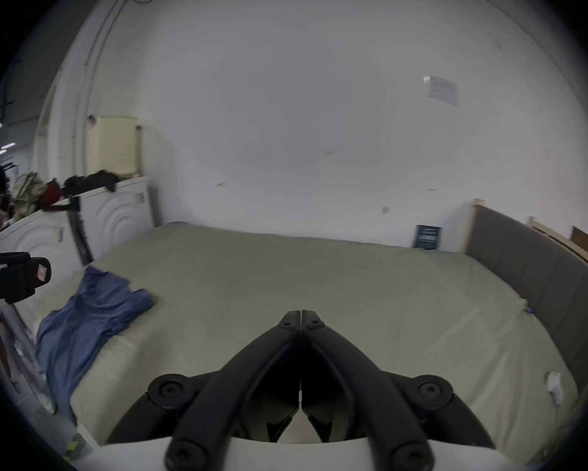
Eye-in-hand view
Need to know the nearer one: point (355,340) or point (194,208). point (355,340)
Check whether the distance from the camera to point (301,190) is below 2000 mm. yes
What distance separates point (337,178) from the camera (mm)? approx. 957 mm
